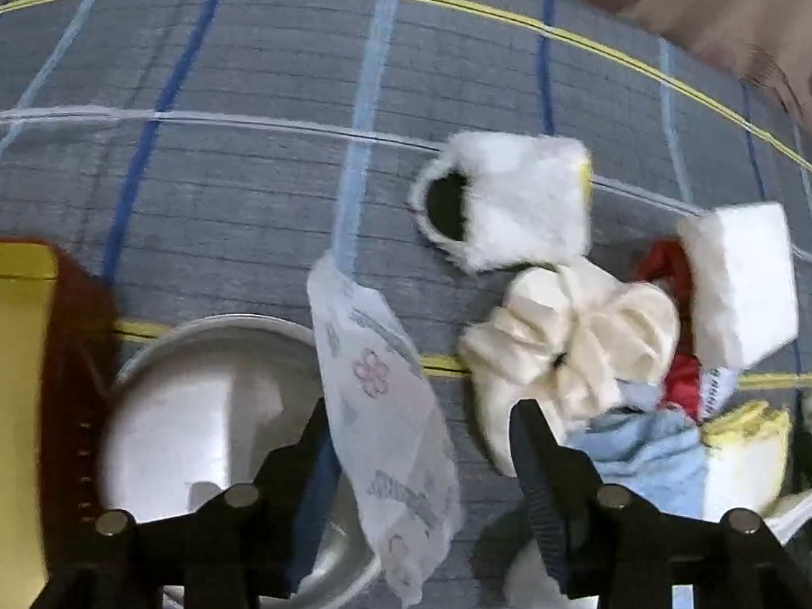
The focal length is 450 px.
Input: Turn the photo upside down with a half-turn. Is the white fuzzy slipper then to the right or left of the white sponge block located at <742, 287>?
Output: Right
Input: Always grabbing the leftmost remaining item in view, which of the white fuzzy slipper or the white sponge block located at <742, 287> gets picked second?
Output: The white sponge block
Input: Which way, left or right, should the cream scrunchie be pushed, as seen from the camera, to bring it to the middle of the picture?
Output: Left
